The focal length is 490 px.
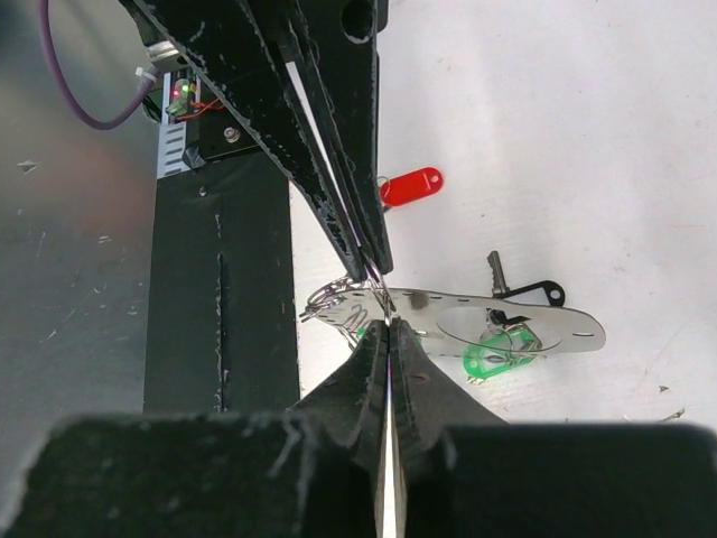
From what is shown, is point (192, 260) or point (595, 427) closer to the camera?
point (595, 427)

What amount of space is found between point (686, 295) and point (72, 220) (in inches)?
19.75

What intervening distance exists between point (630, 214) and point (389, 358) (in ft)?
0.892

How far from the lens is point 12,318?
17.46 inches

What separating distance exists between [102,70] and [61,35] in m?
0.092

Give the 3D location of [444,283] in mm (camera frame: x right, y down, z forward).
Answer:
(60, 10, 336)

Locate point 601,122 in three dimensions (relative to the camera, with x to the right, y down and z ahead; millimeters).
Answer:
(176, -106, 339)

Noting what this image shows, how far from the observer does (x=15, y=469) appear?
39.3 centimetres

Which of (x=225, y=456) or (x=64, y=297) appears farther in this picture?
(x=64, y=297)

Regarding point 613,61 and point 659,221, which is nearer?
point 659,221

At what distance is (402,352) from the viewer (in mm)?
112

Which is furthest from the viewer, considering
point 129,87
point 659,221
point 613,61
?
point 129,87

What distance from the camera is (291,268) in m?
0.375

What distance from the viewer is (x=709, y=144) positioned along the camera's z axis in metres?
0.311

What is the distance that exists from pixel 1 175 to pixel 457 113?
45.6 centimetres

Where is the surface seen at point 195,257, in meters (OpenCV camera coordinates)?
(-0.132, -0.009, 0.404)

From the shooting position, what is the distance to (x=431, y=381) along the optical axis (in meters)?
0.094

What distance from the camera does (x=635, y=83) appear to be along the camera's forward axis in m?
0.340

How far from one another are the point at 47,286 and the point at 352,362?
433 millimetres

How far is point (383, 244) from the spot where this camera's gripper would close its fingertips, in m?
0.027

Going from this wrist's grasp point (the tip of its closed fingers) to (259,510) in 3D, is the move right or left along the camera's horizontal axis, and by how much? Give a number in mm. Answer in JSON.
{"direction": "left", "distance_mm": 16}

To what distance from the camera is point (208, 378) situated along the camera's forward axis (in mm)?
365

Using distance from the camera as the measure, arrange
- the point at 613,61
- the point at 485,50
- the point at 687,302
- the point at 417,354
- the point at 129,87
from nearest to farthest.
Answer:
1. the point at 417,354
2. the point at 687,302
3. the point at 613,61
4. the point at 485,50
5. the point at 129,87

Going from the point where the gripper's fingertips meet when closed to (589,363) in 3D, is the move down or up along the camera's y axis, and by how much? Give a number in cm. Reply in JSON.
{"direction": "down", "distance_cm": 4.0}

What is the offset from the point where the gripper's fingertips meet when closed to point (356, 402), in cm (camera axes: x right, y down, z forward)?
(-1.0, 0.4, -6.5)

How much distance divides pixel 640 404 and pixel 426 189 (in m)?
0.201

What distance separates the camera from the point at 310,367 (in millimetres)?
344
